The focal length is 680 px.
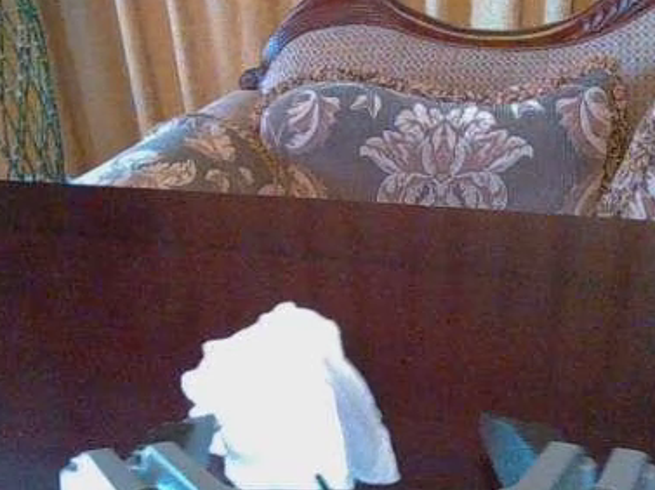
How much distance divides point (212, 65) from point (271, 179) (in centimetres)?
108.3

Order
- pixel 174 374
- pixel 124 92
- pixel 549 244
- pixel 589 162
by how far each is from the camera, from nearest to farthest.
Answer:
pixel 174 374
pixel 549 244
pixel 589 162
pixel 124 92

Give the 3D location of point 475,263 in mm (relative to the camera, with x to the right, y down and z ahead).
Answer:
(73, 9, 336)

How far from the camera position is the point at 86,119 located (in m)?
2.572

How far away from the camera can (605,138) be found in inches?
49.30

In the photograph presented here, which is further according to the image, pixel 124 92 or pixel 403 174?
pixel 124 92

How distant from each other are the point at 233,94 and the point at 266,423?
151.5 centimetres

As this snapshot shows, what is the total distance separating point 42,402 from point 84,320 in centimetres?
6.1

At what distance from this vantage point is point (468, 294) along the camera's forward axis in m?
0.311

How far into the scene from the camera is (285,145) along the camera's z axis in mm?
1375

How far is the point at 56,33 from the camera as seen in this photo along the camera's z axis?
7.990 feet

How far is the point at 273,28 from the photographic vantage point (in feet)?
7.233

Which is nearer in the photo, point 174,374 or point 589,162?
point 174,374

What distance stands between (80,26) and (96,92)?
0.233m

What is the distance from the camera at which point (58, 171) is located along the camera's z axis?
6.316ft

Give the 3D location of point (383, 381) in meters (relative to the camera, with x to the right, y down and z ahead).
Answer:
(0.021, 0.052, 0.260)

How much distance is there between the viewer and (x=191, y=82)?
2.357 meters

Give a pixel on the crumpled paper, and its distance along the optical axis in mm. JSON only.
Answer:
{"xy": [284, 414], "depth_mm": 212}
